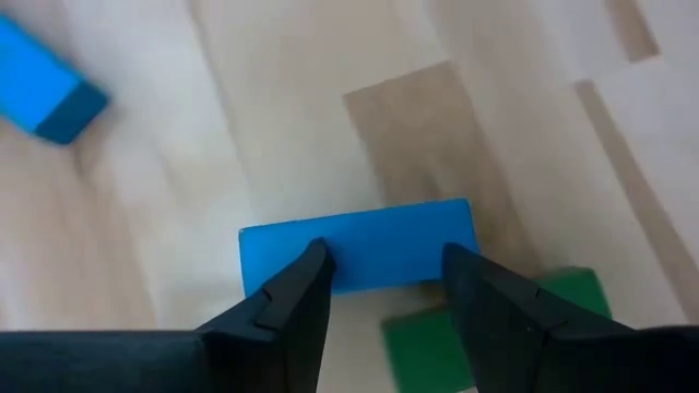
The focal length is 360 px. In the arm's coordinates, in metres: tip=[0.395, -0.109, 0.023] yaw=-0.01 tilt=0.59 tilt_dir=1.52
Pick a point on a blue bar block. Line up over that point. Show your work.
Blue bar block: pixel (360, 242)
Going straight down, the gripper lands at: (385, 261)
Error right in the picture ≈ -0.007 m
Error up in the picture ≈ 0.006 m
Picture right, in the arm's axes = (cos(yaw), sin(yaw)) = (cos(-0.01), sin(-0.01)) = (1.000, -0.010)
Picture up, in the arm's axes = (-sin(yaw), cos(yaw)) = (0.010, 1.000)
Move = error right · picture right + error up · picture up = -0.007 · (1.000, -0.010) + 0.006 · (0.010, 1.000) = (-0.007, 0.006) m
New position = tip + move = (0.395, -0.109) + (-0.007, 0.006) = (0.388, -0.103) m
Length of the move = √((-0.007)² + 0.006²) = 0.009 m
Lined up before the move (within 0.02 m)? 0.009 < 0.02, so yes
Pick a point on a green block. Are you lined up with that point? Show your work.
Green block: pixel (582, 288)
Going straight down, the gripper lands at: (385, 261)
Error right in the picture ≈ 0.064 m
Error up in the picture ≈ -0.008 m
Picture right, in the arm's axes = (cos(yaw), sin(yaw)) = (cos(-0.01), sin(-0.01)) = (1.000, -0.010)
Picture up, in the arm's axes = (-sin(yaw), cos(yaw)) = (0.010, 1.000)
Move = error right · picture right + error up · picture up = 0.064 · (1.000, -0.010) + (-0.008) · (0.010, 1.000) = (0.064, -0.009) m
New position = tip + move = (0.395, -0.109) + (0.064, -0.009) = (0.459, -0.118) m
Length of the move = √(0.064² + (-0.009)²) = 0.065 m
Lined up (within 0.02 m)? 0.065 ≥ 0.02, so no
